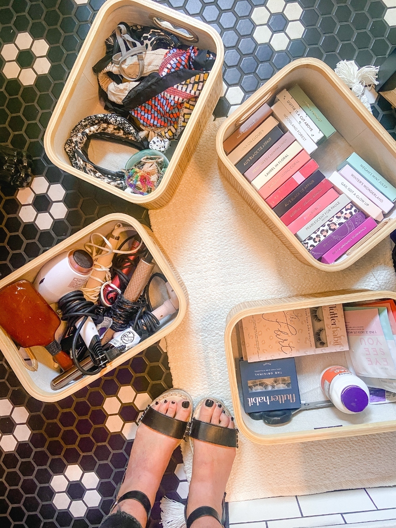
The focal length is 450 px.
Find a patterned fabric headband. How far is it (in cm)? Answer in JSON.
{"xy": [101, 131], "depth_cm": 68.6}
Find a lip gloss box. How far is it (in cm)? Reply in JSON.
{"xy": [331, 226], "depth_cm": 64.4}
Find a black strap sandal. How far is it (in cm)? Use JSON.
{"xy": [163, 429], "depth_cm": 69.4}
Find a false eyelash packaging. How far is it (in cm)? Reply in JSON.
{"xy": [270, 385], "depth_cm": 67.0}
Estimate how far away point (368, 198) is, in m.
0.641
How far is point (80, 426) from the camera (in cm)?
74.4
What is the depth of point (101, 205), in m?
0.742
